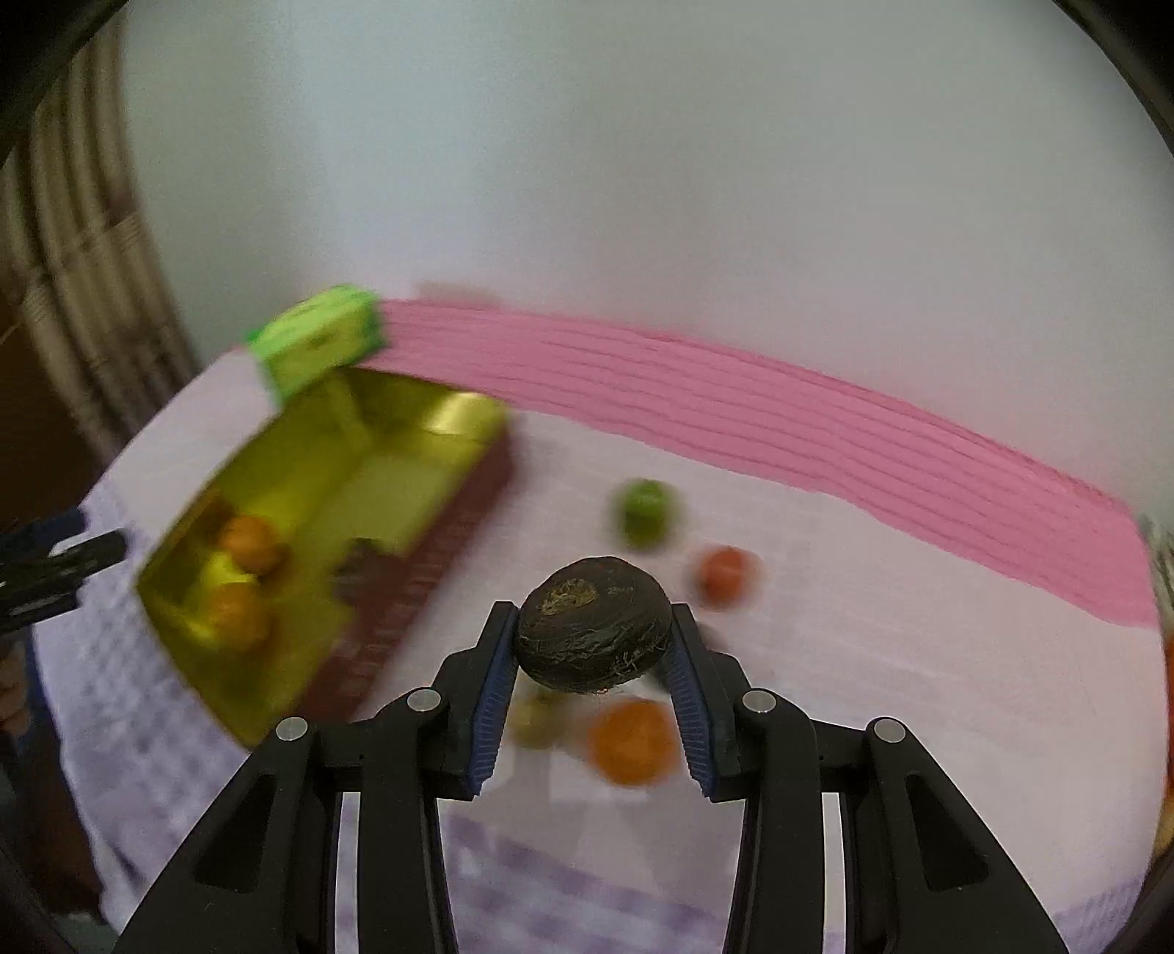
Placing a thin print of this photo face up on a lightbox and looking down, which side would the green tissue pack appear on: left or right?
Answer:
left
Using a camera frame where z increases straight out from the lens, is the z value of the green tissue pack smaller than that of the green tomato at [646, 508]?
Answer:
no
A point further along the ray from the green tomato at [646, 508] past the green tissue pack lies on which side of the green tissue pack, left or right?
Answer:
left
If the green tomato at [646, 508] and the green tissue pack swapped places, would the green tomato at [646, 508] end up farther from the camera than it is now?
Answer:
yes
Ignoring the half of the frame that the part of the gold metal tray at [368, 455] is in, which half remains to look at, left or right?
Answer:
right
